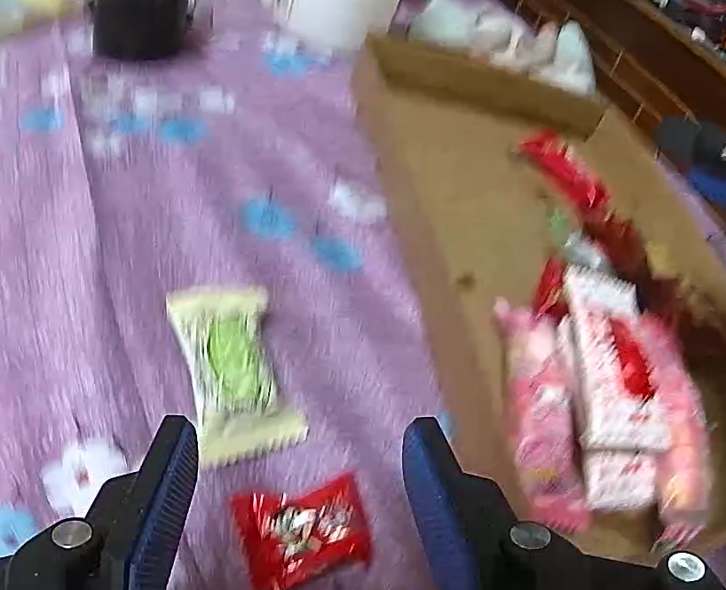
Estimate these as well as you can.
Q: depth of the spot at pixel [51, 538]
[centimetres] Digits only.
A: 7
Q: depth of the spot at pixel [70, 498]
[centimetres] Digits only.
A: 13
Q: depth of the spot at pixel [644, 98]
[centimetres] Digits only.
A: 92
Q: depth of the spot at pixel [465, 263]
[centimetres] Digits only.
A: 25
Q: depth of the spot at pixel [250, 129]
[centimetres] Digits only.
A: 26
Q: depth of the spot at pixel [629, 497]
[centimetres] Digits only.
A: 17
